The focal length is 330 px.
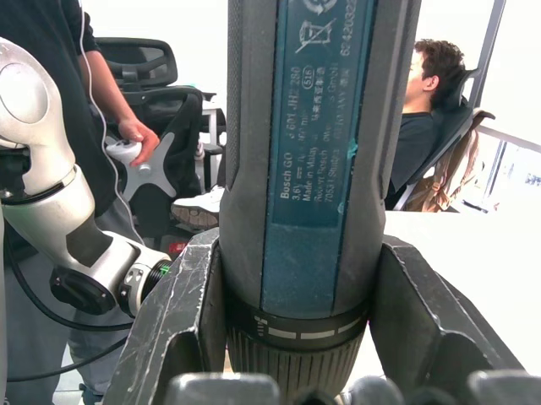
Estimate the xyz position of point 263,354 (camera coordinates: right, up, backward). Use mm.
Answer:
(-2, -36, -77)

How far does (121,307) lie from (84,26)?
57.0 centimetres

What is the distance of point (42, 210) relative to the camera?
260 mm

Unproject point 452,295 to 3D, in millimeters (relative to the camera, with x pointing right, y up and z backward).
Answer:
(35, -18, -63)

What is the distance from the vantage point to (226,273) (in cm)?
7.5

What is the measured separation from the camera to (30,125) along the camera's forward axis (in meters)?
0.230

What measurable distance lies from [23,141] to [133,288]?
0.487 ft

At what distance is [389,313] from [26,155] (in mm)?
269

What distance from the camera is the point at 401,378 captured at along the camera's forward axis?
66 mm

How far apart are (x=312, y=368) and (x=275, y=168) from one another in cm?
4.9

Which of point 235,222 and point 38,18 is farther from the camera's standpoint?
point 38,18

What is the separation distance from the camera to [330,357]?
77mm

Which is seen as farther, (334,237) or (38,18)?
(38,18)

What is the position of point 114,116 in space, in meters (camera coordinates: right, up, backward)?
(-0.353, 0.191, -0.741)

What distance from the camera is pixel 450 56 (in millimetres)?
1098

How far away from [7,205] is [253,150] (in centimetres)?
27.7

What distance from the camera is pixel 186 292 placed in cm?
6.2

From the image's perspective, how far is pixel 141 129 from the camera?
746 mm

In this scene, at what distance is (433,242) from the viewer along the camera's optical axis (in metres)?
0.545

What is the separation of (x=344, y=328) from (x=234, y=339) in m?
0.027

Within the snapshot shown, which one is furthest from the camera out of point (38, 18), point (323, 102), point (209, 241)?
point (38, 18)

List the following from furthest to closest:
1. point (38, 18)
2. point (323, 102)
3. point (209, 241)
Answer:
point (38, 18) → point (209, 241) → point (323, 102)
